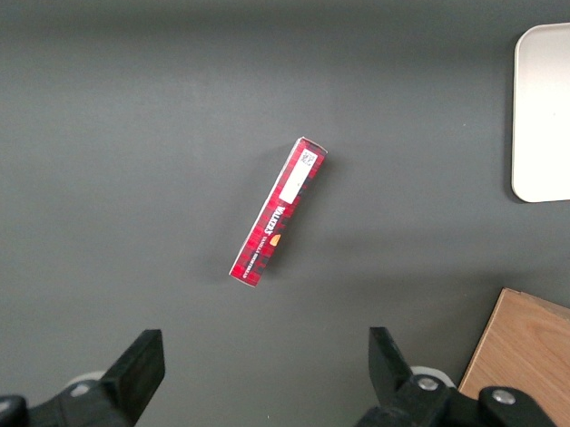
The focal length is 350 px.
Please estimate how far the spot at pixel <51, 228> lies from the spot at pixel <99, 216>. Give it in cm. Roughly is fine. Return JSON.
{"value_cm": 8}
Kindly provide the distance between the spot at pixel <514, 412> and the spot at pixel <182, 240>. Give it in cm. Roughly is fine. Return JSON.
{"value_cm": 53}
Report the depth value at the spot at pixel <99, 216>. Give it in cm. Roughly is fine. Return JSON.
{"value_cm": 56}
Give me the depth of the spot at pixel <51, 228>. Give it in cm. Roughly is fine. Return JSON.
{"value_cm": 56}
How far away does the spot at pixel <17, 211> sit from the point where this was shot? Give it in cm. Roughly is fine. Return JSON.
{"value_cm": 56}
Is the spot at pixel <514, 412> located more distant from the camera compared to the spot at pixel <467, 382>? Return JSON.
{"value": false}
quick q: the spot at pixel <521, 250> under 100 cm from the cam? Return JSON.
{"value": true}
